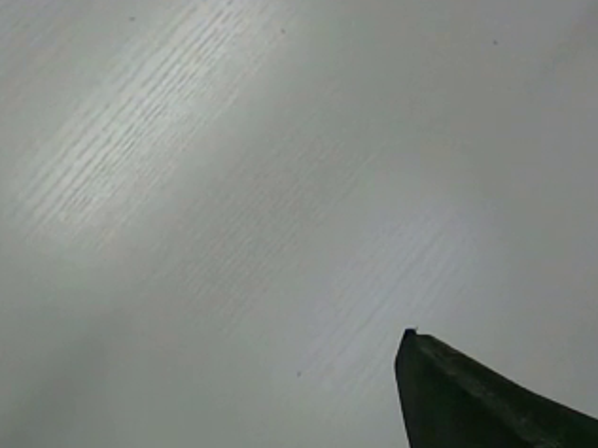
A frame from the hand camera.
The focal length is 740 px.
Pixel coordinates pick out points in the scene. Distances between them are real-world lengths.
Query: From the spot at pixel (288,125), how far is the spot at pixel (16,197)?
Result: Approximately 14.1 cm
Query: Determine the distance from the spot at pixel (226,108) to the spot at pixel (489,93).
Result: Approximately 15.7 cm
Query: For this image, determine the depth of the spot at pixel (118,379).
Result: Approximately 34.5 cm
